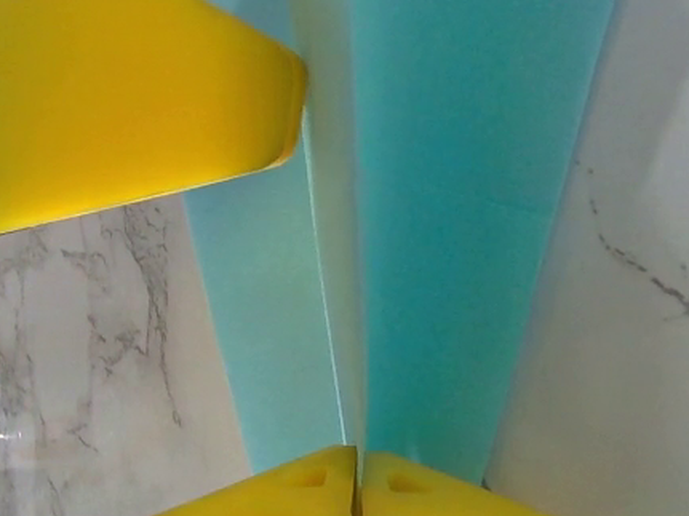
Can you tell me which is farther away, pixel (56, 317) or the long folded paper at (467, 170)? Pixel (56, 317).
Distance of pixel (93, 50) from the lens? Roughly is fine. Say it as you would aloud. Six centimetres.
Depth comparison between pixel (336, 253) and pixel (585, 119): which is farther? Pixel (336, 253).
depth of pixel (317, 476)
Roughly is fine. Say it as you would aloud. Eight centimetres.
